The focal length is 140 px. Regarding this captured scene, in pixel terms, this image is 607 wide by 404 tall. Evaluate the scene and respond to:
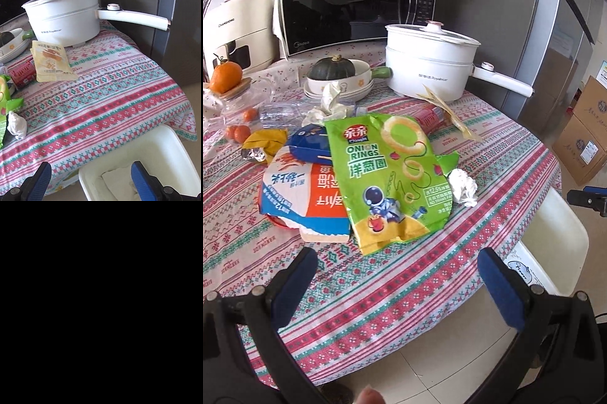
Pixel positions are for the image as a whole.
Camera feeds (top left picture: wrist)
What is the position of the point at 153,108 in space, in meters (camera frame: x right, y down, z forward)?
(0.099, 0.012, 0.240)

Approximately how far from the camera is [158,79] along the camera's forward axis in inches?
11.39

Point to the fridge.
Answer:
[200, 29]

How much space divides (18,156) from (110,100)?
204mm

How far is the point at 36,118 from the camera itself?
9.75 inches

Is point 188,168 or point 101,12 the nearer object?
point 188,168

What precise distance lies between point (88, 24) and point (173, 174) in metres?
0.471

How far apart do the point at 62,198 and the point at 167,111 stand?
46.4cm

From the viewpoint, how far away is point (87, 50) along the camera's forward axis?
1.235ft

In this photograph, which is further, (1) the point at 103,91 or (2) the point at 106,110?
(1) the point at 103,91

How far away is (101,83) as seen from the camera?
0.944 ft

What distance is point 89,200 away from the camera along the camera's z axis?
0.192 metres

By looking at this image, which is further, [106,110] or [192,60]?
[192,60]

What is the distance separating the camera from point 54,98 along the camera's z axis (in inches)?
10.73

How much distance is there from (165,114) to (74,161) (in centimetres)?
18.3

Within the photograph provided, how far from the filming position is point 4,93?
23.8 centimetres

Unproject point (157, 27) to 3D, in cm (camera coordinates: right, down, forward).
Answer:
(16.2, -21.7, 32.3)

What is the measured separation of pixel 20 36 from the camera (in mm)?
374
